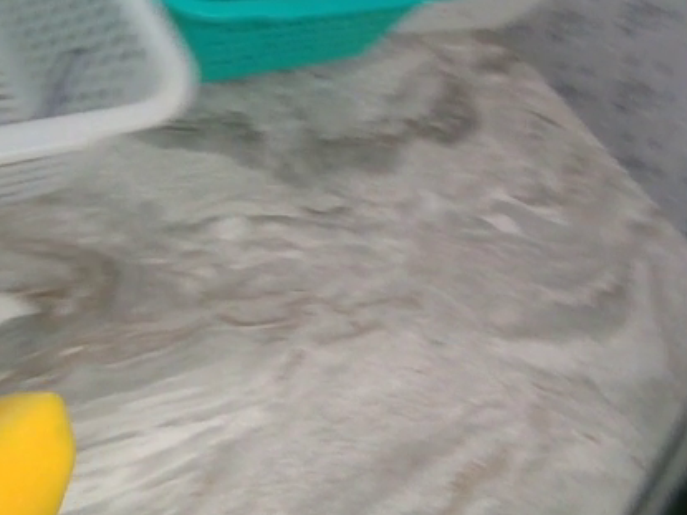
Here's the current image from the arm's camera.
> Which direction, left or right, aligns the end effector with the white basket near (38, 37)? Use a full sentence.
To center on the white basket near (38, 37), the arm must translate left.
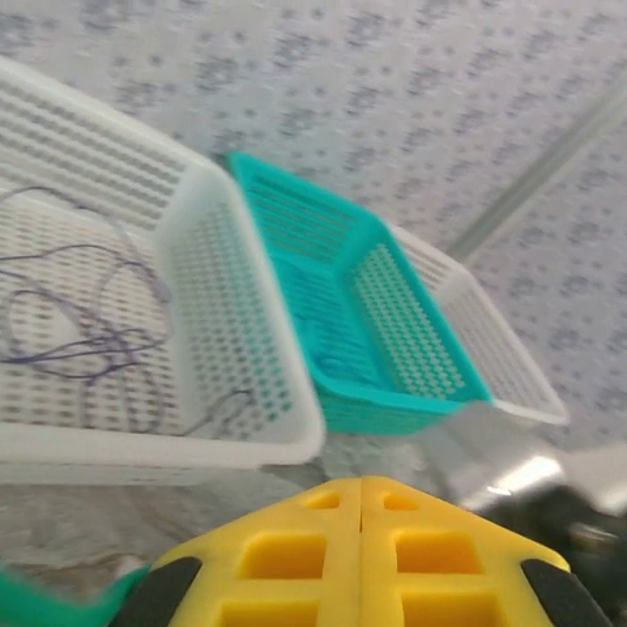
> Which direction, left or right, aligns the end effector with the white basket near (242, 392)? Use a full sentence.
To center on the white basket near (242, 392), the arm must translate left.
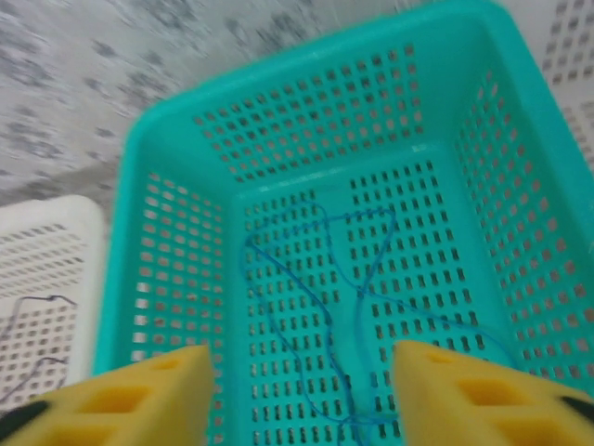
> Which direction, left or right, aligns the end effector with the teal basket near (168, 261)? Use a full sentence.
To center on the teal basket near (168, 261), the arm must translate left.
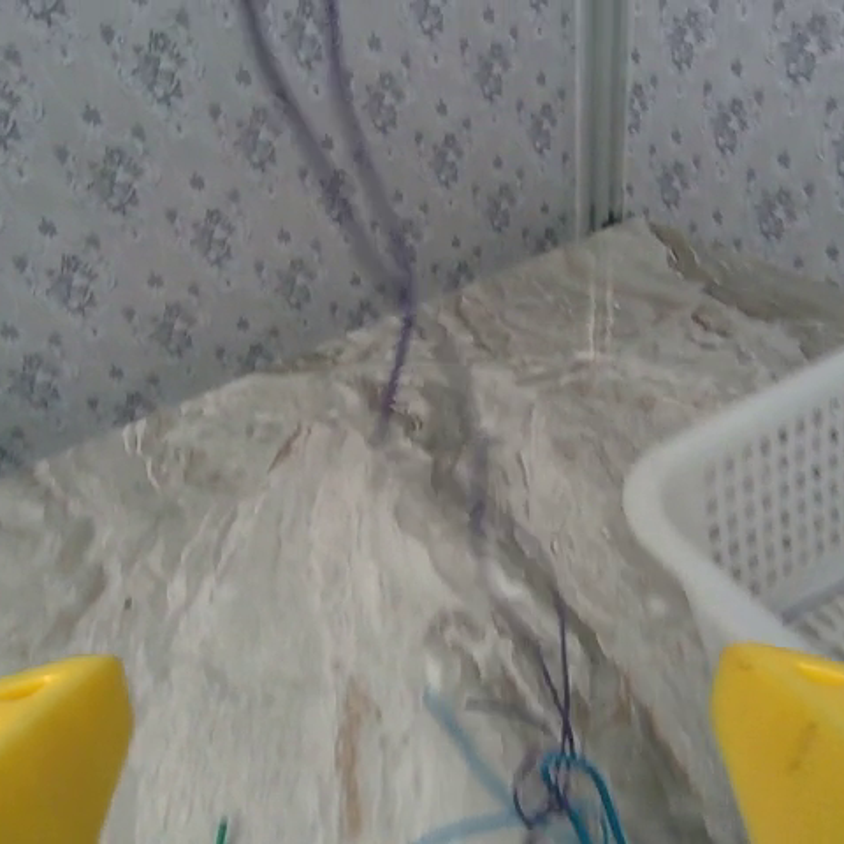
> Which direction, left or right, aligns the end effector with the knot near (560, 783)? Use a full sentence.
To center on the knot near (560, 783), the arm must translate right.
